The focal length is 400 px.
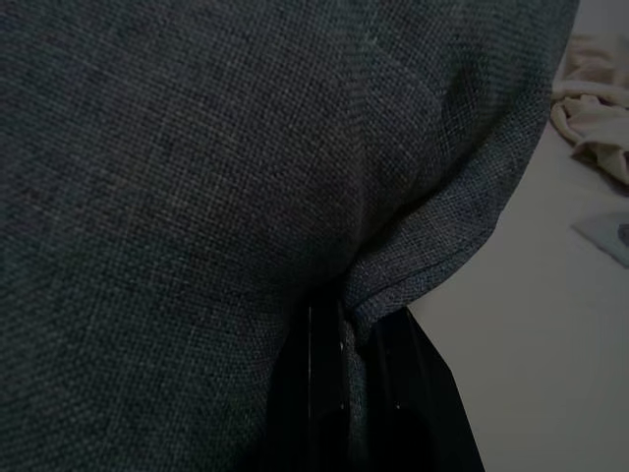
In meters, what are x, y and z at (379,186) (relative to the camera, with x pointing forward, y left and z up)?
(0.070, -0.012, 0.008)

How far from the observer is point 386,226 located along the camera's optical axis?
0.088 meters

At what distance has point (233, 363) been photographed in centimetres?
7.1

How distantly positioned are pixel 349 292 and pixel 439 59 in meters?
0.047

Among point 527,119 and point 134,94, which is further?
point 527,119

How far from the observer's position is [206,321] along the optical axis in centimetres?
6.6

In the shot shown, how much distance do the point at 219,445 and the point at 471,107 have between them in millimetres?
77

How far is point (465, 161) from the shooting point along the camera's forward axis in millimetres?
86

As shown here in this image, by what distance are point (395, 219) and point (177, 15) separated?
0.185 feet

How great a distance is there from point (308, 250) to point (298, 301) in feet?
0.054

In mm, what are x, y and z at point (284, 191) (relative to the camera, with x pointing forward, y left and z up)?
(62, 4, 6)

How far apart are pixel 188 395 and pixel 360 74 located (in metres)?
0.060

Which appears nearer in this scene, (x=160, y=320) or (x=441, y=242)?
(x=160, y=320)

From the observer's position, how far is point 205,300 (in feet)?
0.212

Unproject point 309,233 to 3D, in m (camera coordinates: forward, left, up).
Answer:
(0.067, 0.001, -0.001)

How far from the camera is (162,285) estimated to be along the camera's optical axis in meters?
0.061

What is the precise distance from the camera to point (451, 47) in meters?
0.067

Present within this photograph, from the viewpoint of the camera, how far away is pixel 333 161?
0.063m

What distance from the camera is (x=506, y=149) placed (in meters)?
0.085

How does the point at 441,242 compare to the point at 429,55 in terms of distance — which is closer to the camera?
the point at 429,55

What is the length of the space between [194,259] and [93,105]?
2.6 cm
